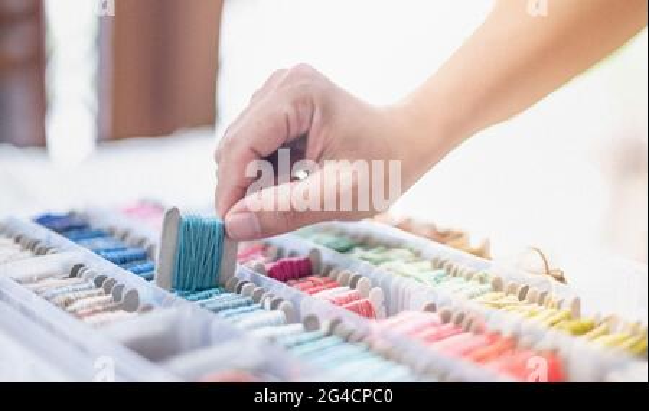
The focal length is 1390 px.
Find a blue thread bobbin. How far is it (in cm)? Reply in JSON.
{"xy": [193, 253], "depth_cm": 63.8}
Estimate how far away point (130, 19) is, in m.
0.680
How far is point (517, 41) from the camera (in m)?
0.675
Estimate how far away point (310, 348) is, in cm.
58.5
